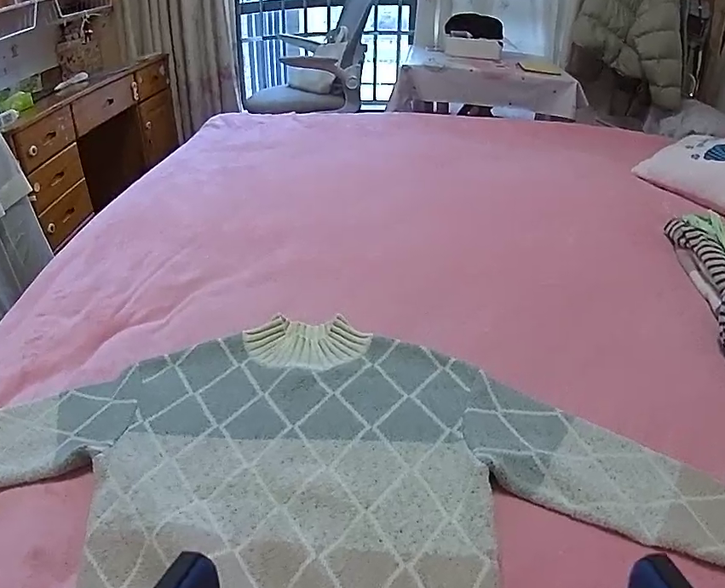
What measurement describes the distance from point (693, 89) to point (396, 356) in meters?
2.160

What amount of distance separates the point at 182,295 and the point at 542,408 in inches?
22.24

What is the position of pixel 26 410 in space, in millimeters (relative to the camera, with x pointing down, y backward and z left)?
(126, -584, 455)

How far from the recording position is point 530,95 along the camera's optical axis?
70.41 inches

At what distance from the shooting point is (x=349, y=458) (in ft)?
1.732

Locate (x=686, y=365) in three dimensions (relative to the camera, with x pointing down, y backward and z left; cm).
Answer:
(8.6, -65.5, -47.2)

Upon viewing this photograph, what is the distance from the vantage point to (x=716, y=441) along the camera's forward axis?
0.534 m

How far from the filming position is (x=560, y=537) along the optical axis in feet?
1.450

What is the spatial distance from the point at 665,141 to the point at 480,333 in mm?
1283

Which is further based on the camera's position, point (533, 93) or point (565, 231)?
point (533, 93)

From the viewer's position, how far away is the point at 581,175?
1.215m

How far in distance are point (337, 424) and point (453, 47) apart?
6.106 ft

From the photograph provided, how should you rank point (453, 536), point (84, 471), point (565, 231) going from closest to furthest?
point (453, 536), point (84, 471), point (565, 231)

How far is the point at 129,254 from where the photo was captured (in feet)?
2.988

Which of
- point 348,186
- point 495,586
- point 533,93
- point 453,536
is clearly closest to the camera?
point 495,586

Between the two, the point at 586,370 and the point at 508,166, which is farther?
the point at 508,166

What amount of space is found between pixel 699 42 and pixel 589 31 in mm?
523

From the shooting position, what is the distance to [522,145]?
137.6cm

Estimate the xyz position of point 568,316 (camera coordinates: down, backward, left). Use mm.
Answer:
(26, -742, -307)

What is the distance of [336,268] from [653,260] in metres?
0.593

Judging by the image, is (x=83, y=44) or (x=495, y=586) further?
(x=83, y=44)

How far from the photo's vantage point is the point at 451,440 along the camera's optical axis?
0.542 m

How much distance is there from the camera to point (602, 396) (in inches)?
23.75
